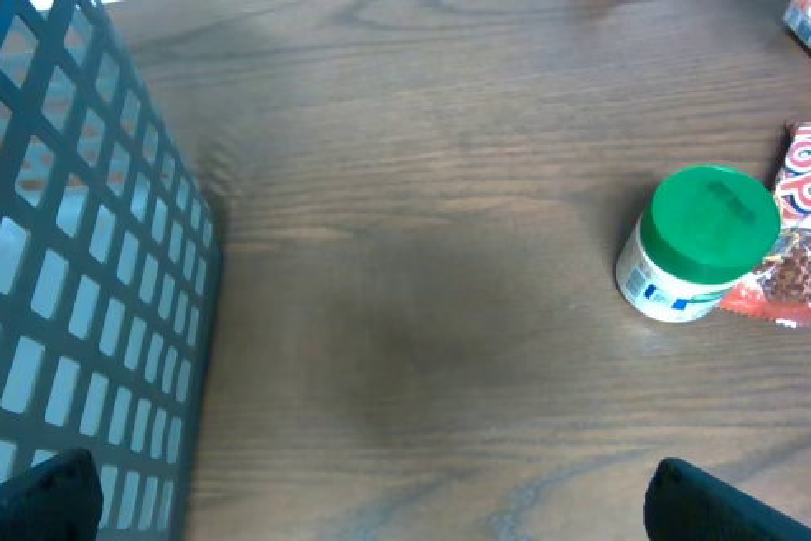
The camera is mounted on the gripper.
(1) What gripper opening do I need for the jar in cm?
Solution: 6.2cm
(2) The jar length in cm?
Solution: 9.8cm
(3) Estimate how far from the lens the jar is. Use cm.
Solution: 28.6cm
